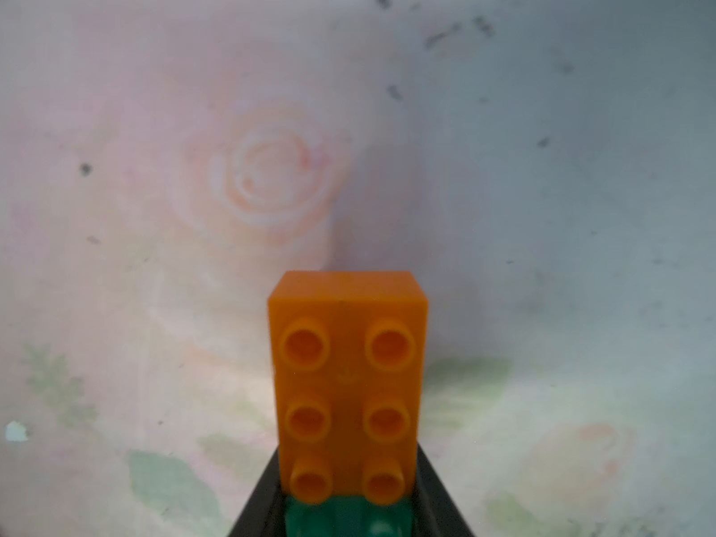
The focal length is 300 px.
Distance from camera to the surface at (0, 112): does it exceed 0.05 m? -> Yes
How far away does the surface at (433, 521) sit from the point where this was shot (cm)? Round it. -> 6 cm
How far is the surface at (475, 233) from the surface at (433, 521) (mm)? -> 72 mm
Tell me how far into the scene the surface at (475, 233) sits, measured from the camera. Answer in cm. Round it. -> 10 cm
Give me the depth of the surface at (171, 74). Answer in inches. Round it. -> 3 in
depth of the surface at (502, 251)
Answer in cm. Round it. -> 10 cm
